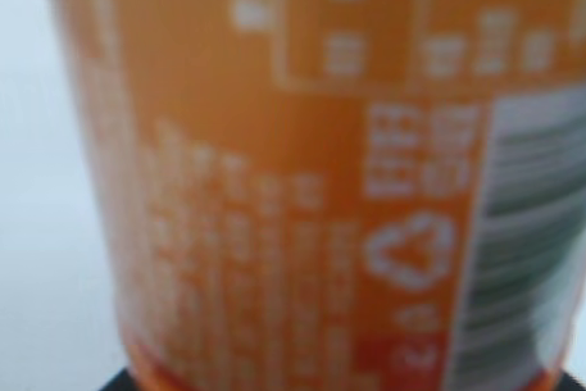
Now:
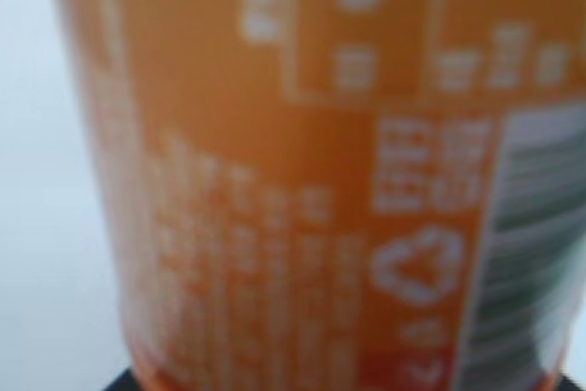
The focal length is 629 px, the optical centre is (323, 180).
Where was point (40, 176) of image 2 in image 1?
[37, 171]
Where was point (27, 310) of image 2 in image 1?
[23, 307]
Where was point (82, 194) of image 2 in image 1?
[80, 190]
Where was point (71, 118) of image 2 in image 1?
[69, 113]
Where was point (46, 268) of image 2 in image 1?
[43, 264]
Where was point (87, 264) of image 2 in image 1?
[84, 261]
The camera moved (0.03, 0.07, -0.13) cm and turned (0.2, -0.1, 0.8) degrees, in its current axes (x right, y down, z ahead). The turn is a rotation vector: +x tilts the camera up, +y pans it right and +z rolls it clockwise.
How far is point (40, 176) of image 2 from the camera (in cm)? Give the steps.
Same point in image 1: (37, 171)
Lens distortion: small
Corrected for the turn = (37, 171) rotated by (-0.2, 0.1, -0.8) degrees = (38, 177)
Shift in x = 38 - 40 = -2 px, too small to triangulate
Depth by eye: about 31.5 cm
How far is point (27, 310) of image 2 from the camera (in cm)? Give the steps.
Same point in image 1: (23, 307)
Lens distortion: small
Corrected for the turn = (23, 307) rotated by (-0.2, 0.1, -0.8) degrees = (26, 313)
Shift in y = 313 - 310 = 3 px, too small to triangulate
Depth by eye: about 23.9 cm
